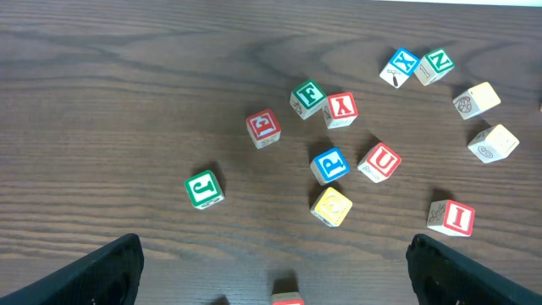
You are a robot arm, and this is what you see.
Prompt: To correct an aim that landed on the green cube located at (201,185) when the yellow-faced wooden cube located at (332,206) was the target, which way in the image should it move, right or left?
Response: right

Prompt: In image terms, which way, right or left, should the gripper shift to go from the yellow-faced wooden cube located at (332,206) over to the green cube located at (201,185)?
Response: left

